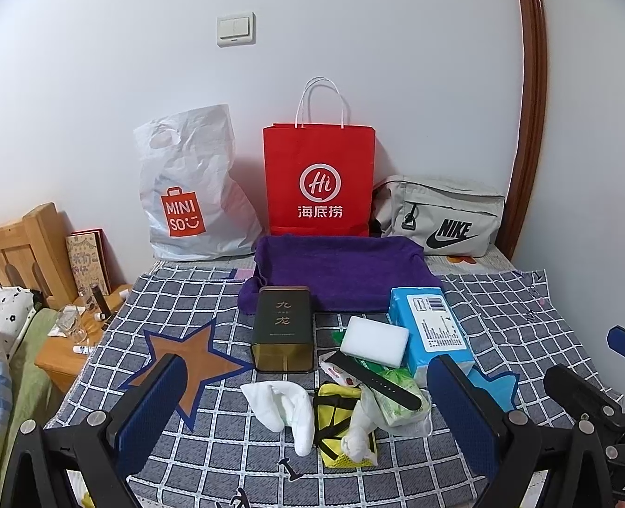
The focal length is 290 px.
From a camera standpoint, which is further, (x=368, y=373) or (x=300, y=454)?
(x=368, y=373)

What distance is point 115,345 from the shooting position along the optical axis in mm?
371

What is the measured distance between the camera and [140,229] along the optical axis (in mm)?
744

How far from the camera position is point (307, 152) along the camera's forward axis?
56.1 cm

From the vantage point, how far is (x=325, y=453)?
0.249 metres

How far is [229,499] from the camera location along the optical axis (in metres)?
0.204

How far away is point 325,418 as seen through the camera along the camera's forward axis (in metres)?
0.282

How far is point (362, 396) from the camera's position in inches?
11.79

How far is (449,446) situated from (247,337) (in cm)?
32.8

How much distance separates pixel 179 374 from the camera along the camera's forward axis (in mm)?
94

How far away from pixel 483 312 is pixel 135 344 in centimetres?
62.7

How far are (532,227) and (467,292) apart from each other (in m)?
0.409

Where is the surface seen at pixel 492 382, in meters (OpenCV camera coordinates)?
(0.272, 0.185, 0.336)

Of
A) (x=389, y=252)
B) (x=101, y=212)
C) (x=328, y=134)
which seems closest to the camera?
(x=328, y=134)

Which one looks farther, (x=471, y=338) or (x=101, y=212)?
(x=101, y=212)

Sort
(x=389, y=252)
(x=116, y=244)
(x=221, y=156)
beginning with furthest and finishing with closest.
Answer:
(x=116, y=244) > (x=389, y=252) > (x=221, y=156)

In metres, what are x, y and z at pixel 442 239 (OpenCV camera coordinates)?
(0.308, -0.038, 0.631)

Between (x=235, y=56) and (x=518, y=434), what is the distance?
29.60 inches

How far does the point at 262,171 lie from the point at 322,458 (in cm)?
62.6

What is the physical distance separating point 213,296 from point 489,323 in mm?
515

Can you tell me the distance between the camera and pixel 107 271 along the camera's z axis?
2.511ft

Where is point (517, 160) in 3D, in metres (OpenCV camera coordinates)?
(0.617, -0.296, 0.672)

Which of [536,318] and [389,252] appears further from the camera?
[389,252]
